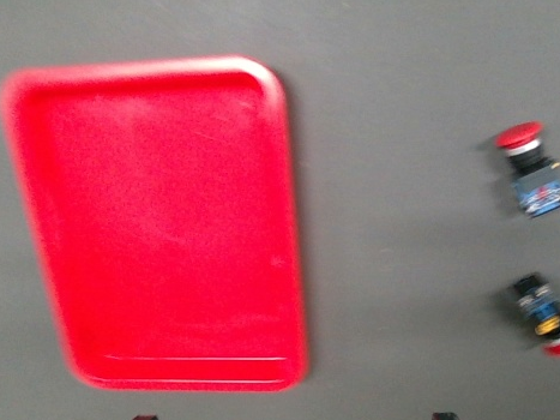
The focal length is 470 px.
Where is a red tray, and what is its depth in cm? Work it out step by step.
Location: (154, 174)
Endpoints: (138, 62), (167, 388)
Size in the image = sqrt((167 - 138)^2 + (388 - 62)^2) = 327 px
Real size: about 32.6 cm
Distance from the camera = focal length * real size / size in the image = 470 * 32.6 / 327 = 46.9 cm
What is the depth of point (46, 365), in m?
0.541
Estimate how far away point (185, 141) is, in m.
0.442
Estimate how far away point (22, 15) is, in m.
0.420
